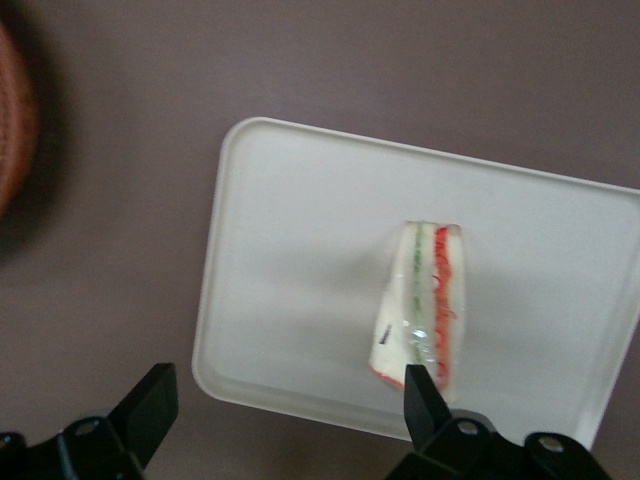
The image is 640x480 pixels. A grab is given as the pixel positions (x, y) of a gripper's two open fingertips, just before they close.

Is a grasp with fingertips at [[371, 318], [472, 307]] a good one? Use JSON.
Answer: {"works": true}

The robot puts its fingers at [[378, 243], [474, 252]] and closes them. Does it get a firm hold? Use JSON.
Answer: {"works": false, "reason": "slips"}

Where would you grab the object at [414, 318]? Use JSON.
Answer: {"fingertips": [[373, 303], [470, 312]]}

